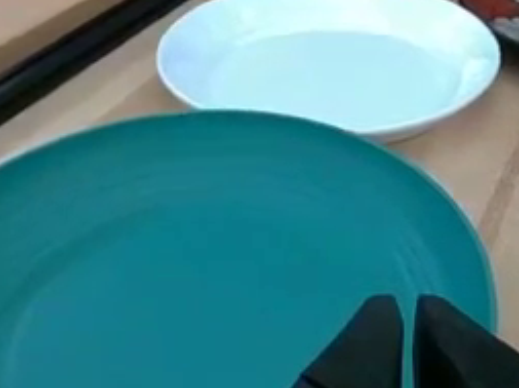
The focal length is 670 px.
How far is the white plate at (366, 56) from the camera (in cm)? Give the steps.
Real size: about 23.1 cm
Edge pixels: (172, 25), (492, 80)
Size in pixels = sqrt((492 - 172)^2 + (80 - 25)^2) = 325 px
Depth = focal length * real size / size in pixels = 670 * 23.1 / 325 = 47.6 cm
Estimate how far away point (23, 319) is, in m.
0.29
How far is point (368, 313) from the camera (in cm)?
9.6
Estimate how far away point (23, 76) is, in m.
0.44
